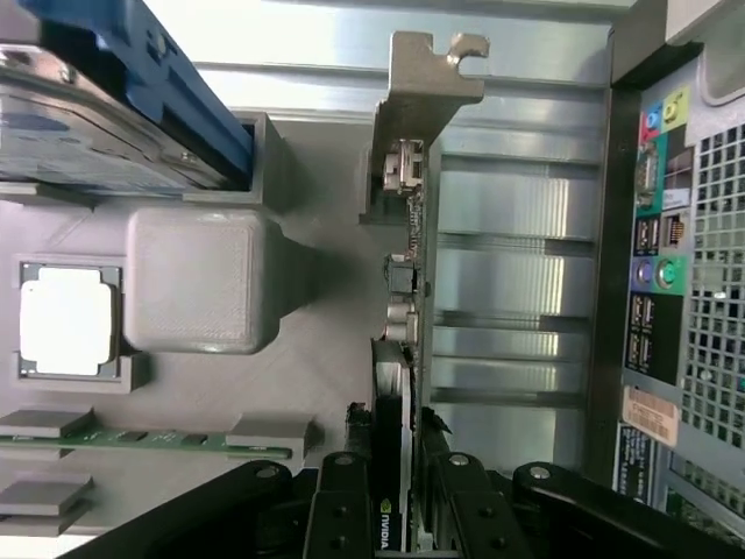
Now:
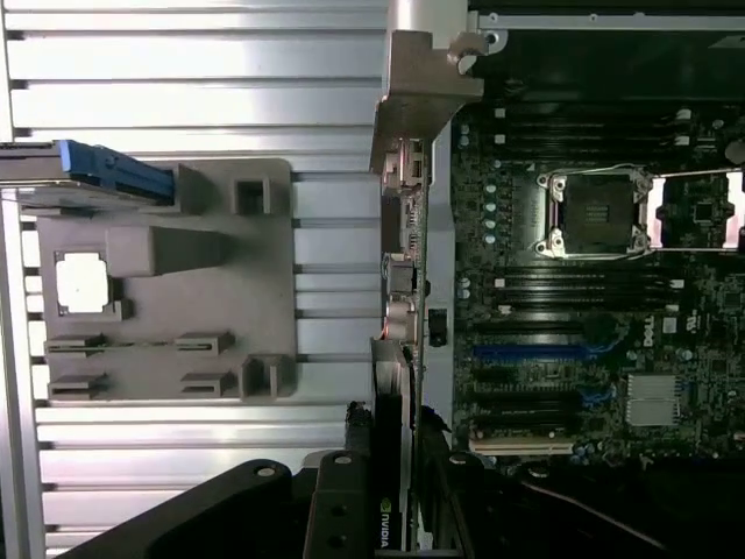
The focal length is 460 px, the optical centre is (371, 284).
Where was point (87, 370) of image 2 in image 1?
[61, 476]
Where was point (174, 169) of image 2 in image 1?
[257, 124]
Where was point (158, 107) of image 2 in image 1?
[225, 33]
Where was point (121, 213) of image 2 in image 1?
[146, 204]
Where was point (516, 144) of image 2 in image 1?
out of view
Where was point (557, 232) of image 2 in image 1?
out of view
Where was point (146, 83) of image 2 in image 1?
out of view
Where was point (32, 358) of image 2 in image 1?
out of view
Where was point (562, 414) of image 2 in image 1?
out of view
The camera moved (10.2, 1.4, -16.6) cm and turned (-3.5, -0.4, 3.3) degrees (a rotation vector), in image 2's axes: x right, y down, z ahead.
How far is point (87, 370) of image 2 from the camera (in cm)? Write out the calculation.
In image 1: (61, 476)
Lens distortion: small
Without the rotation = (61, 476) rotated by (3.5, 0.4, -3.3) degrees = (83, 460)
Shift in y = 460 - 370 = 90 px
Pixels from centre = 460 - 284 = 176 px
Depth = (focal length · move down - pixels from centre · move ahead) / shift = (460 · 1.4 - 176 · (-16.6)) / 90 = (644 - (-2921.6)) / 90 = 3565.6 / 90 = 39.6 cm
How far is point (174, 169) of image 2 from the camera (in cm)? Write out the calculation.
In image 1: (257, 124)
Lens distortion: small
Without the rotation = (257, 124) rotated by (3.5, 0.4, -3.3) degrees = (248, 99)
Shift in x = 248 - 174 = 74 px
Pixels from centre = 248 - 371 = -123 px
Depth = (focal length · move right - pixels from centre · move ahead) / shift = (460 · 10.2 - (-123) · (-16.6)) / 74 = (4692 - 2041.8) / 74 = 2650.2 / 74 = 35.8 cm
